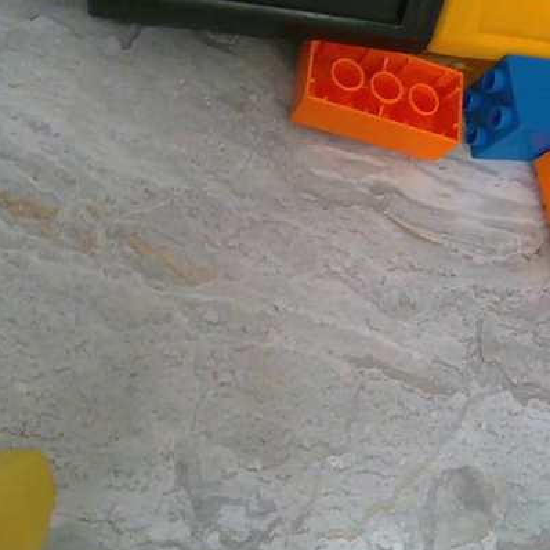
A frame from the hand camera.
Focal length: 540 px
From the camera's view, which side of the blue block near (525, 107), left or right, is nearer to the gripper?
left
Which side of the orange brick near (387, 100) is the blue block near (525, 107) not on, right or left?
left
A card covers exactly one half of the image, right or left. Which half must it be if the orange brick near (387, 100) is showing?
left
